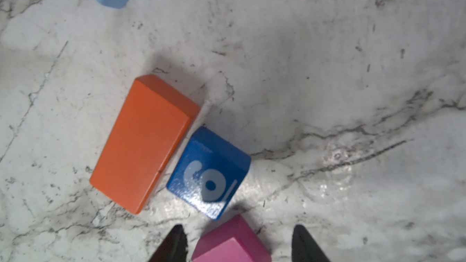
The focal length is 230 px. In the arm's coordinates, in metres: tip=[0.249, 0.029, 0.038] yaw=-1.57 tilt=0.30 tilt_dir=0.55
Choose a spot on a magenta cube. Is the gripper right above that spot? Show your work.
Magenta cube: at (231, 261)
Spot straight below the gripper: (246, 197)
Gap right in the image ≈ -0.005 m
Gap up in the image ≈ -0.025 m
Image right, in the arm's axes = (cos(yaw), sin(yaw)) = (cos(-1.57), sin(-1.57)) = (0.001, -1.000)
Image up, in the arm's axes = (-sin(yaw), cos(yaw)) = (1.000, 0.001)
Move = gap right * image right + gap up * image up = -0.005 * (0.001, -1.000) + (-0.025) * (1.000, 0.001) = (-0.025, 0.005) m
Target = tip + move = (0.249, 0.029) + (-0.025, 0.005) = (0.224, 0.034) m
Distance to move = sqrt((-0.025)^2 + 0.005^2) = 0.025 m
Lined up (within 0.02 m)? 0.025 >= 0.02, so no
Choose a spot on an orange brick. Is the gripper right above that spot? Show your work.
Orange brick: at (141, 144)
Spot straight below the gripper: (246, 197)
Gap right in the image ≈ -0.046 m
Gap up in the image ≈ 0.031 m
Image right, in the arm's axes = (cos(yaw), sin(yaw)) = (cos(-1.57), sin(-1.57)) = (0.001, -1.000)
Image up, in the arm's axes = (-sin(yaw), cos(yaw)) = (1.000, 0.001)
Move = gap right * image right + gap up * image up = -0.046 * (0.001, -1.000) + 0.031 * (1.000, 0.001) = (0.031, 0.046) m
Target = tip + move = (0.249, 0.029) + (0.031, 0.046) = (0.280, 0.075) m
Distance to move = sqrt(0.031^2 + 0.046^2) = 0.055 m
Lined up (within 0.02 m)? 0.055 >= 0.02, so no
